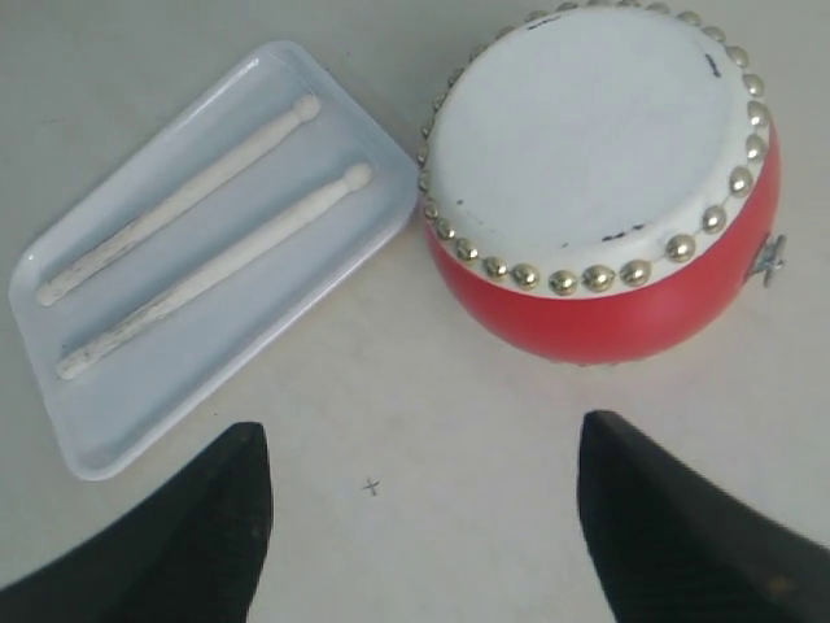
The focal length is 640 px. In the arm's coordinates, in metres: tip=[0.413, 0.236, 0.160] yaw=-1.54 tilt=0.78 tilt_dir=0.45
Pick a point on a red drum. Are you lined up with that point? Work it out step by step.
Red drum: pixel (607, 182)
Going straight down, the gripper lands at: (560, 497)
Offset right in the image ≈ 0.036 m
Offset up in the image ≈ 0.095 m
Image right, in the arm's axes = (cos(yaw), sin(yaw)) = (cos(-1.54), sin(-1.54)) = (0.031, -1.000)
Image up, in the arm's axes = (-sin(yaw), cos(yaw)) = (1.000, 0.031)
Move = offset right × image right + offset up × image up = 0.036 × (0.031, -1.000) + 0.095 × (1.000, 0.031) = (0.096, -0.033) m
Goal = tip + move = (0.413, 0.236) + (0.096, -0.033) = (0.509, 0.203) m
Distance to move = √(0.096² + (-0.033)²) = 0.102 m
Lined up (within 0.02 m)? 0.102 ≥ 0.02, so no
